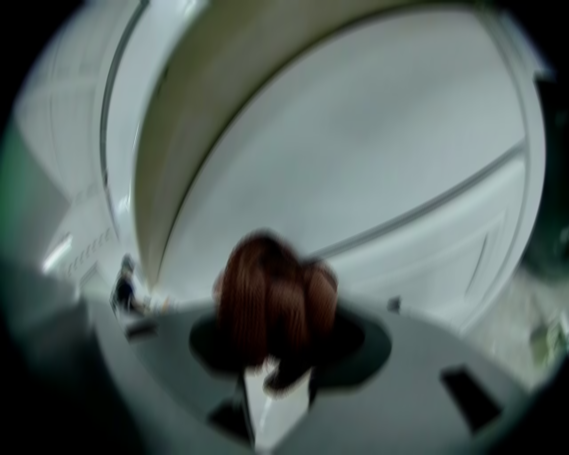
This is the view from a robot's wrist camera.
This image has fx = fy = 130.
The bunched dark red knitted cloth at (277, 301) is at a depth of seven centimetres.
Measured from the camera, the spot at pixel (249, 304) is seven centimetres away.
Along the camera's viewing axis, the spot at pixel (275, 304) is seven centimetres out.
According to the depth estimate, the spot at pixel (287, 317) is seven centimetres from the camera.
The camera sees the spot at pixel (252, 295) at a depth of seven centimetres.
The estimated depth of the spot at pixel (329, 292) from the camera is eight centimetres.
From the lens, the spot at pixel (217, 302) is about eight centimetres away.
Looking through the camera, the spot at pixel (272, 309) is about seven centimetres away.
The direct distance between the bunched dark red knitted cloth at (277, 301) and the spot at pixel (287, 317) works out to one centimetre.
